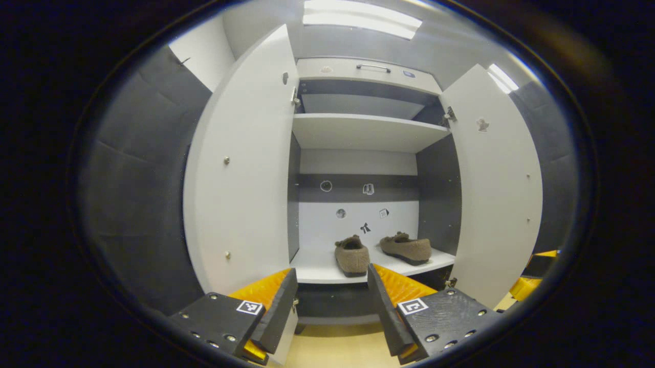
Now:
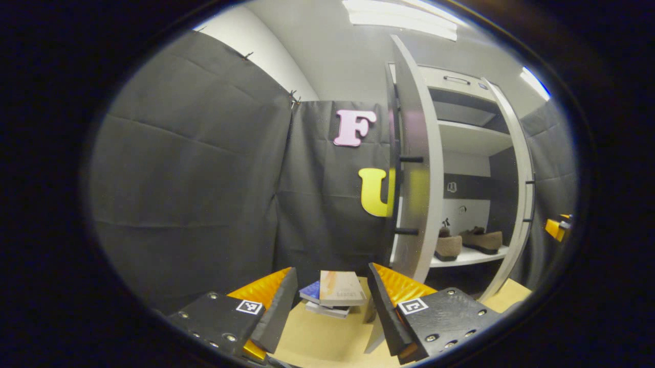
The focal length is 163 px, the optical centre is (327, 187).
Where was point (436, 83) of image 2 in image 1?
[346, 73]
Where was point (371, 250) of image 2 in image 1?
hidden
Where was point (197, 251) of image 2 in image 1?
[132, 262]
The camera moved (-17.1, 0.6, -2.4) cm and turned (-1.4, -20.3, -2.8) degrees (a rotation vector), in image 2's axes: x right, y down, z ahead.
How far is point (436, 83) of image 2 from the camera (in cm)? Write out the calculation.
In image 1: (346, 73)
Lens distortion: too large to triangulate
Depth ≈ 36.0 cm
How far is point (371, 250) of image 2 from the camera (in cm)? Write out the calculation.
In image 1: hidden, so can't triangulate
Depth ≈ 86.5 cm
